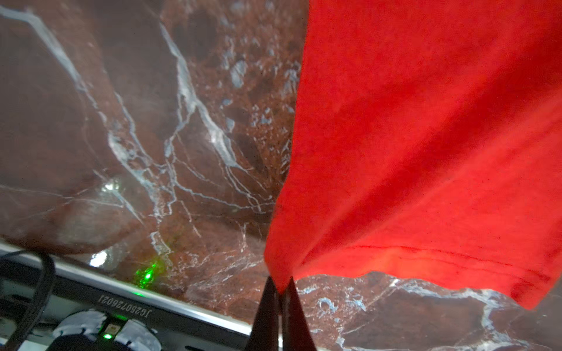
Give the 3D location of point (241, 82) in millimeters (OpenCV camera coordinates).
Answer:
(-15, -33, 77)

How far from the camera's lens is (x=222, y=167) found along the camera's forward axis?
3.65 inches

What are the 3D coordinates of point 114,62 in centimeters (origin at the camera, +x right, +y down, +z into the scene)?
(-6.3, -4.0, 7.5)

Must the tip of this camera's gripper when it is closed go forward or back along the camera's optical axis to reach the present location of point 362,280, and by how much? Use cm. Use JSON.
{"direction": "forward", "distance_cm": 2.8}

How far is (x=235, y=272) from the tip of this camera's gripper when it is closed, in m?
0.04

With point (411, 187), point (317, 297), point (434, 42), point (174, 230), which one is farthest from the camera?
point (317, 297)

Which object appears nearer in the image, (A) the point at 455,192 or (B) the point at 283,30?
(B) the point at 283,30

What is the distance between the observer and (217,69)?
7.5cm

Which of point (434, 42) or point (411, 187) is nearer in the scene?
point (434, 42)

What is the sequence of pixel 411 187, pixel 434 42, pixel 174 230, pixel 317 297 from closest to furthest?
1. pixel 434 42
2. pixel 411 187
3. pixel 174 230
4. pixel 317 297

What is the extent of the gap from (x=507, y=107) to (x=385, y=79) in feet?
0.15

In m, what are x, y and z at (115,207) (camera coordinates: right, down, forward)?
(-0.088, 0.016, 0.105)

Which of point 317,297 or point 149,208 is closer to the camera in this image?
point 149,208

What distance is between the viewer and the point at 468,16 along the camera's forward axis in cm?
6.4

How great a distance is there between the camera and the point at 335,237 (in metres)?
0.10

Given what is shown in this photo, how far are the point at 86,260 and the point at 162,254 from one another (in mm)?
51

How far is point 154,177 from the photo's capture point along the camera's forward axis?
9.6 centimetres

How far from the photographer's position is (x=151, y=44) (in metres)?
0.07

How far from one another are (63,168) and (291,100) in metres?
0.11

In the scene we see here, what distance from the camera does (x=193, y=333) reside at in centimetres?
14.4

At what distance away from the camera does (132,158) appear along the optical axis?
9.2cm

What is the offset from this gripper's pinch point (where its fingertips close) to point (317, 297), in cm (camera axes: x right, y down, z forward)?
(2.5, 2.6, 3.7)

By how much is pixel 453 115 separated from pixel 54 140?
0.17 metres

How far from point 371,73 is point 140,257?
0.501 ft

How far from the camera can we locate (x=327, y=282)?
0.12 m

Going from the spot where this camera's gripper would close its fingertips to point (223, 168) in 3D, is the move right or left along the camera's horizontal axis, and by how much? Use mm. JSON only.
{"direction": "left", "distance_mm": 26}

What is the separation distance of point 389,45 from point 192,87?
74 millimetres
